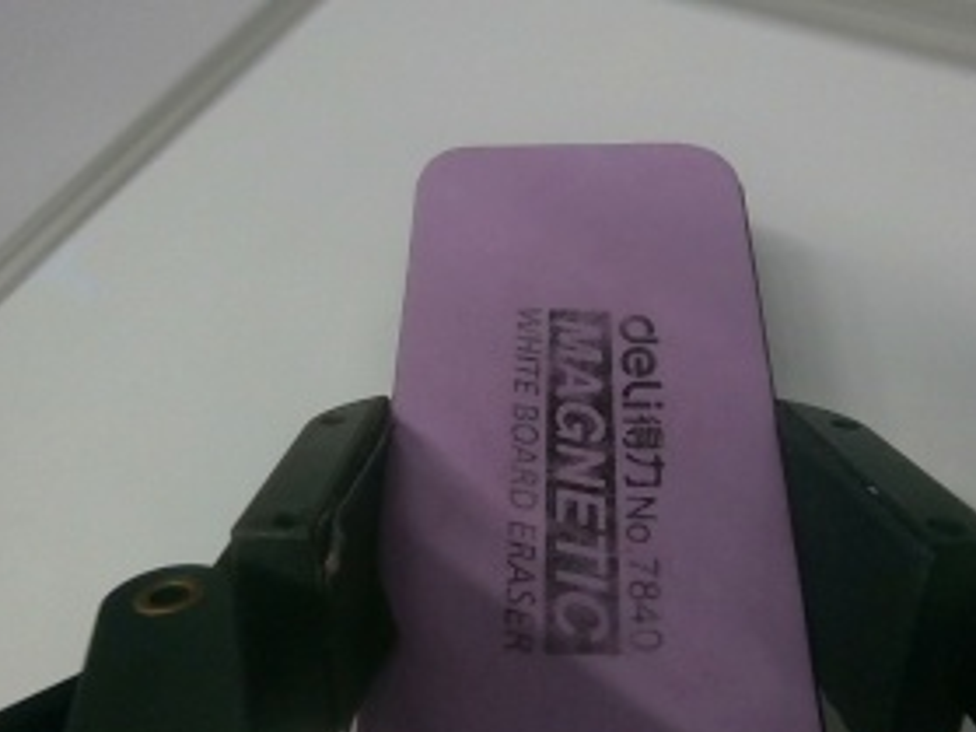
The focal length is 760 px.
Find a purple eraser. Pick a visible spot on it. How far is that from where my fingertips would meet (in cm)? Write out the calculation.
Where the fingertips would meet: pixel (562, 464), depth ≈ 11.2 cm
Purple eraser: pixel (592, 702), depth ≈ 7.4 cm
Forward = object depth - fingertip depth = 7.4 - 11.2 = -3.8 cm
Right of the fingertips ≈ 0.0 cm
Down from the fingertips ≈ 2.1 cm
Distance = √(forward² + right² + down²) = √((-3.8)² + 0.0² + 2.1²) = 4.3 cm
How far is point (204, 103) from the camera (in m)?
0.213
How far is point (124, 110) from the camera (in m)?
0.241
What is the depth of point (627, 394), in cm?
8.7
